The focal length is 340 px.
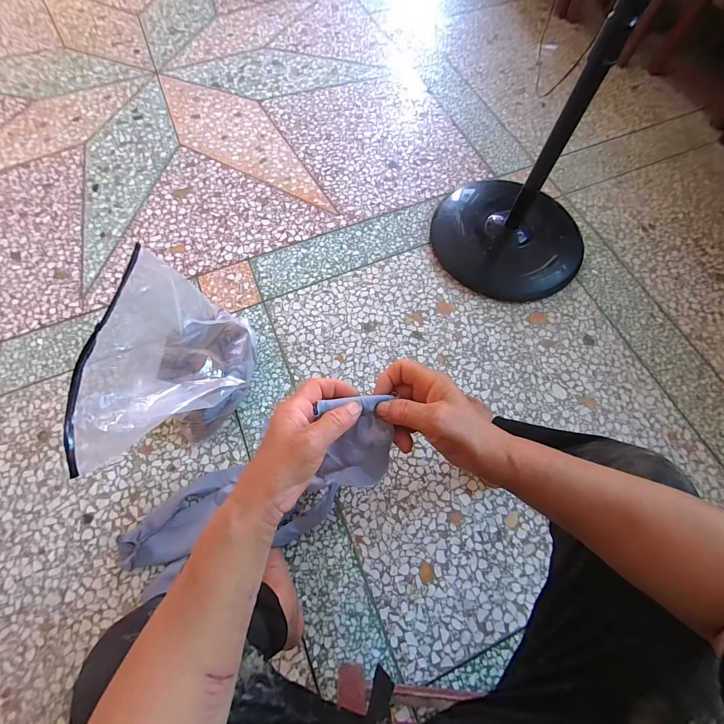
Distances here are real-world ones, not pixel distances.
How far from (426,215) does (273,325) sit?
560mm

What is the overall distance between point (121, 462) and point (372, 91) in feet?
4.602

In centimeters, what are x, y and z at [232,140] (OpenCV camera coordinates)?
(-42.9, -73.5, 112.1)

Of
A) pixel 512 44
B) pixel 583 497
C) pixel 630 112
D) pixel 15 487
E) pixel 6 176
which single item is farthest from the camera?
pixel 512 44

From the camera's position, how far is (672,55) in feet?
3.938

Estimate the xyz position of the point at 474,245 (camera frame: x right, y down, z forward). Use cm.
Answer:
(31.0, -32.2, 92.9)

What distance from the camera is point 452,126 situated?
1142 millimetres

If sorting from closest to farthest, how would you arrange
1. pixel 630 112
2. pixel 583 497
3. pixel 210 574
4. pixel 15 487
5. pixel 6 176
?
pixel 210 574 < pixel 583 497 < pixel 15 487 < pixel 6 176 < pixel 630 112

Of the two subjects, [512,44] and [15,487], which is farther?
[512,44]

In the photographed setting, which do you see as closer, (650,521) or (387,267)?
(650,521)

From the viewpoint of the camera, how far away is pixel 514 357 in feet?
2.787

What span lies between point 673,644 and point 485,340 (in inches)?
25.66

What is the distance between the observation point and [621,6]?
0.516 m

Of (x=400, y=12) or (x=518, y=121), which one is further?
(x=400, y=12)

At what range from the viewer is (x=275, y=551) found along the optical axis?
670 millimetres

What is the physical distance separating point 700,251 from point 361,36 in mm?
1406

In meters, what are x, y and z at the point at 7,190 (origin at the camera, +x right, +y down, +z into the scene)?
(-1.078, -0.522, 1.027)

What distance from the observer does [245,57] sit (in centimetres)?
127.5

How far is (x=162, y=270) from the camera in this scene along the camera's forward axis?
0.550 metres

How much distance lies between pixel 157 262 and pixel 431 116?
3.559ft

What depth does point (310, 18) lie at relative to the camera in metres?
1.356

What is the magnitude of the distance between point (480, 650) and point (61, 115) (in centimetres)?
193.3

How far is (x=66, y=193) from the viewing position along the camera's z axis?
102.7cm
